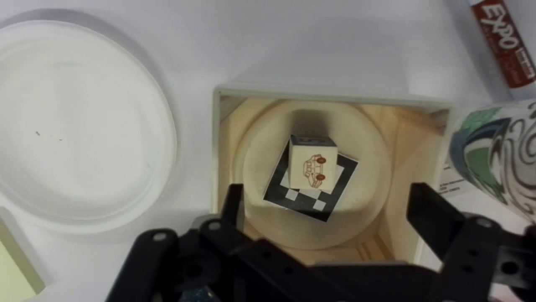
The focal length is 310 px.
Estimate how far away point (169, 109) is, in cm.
21.5
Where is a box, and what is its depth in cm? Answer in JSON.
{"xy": [412, 118], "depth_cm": 20.0}
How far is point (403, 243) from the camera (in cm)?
21.1
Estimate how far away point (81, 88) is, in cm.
21.8
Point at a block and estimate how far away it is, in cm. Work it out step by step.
Location: (313, 151)
Opposite edges: (288, 162), (336, 164)
Size in pixels = √((336 - 288)² + (164 - 162)²) = 48 px
Actual size ≈ 3.1 cm
Depth = focal length · actual size / size in pixels = 310 · 3.1 / 48 = 20.0 cm
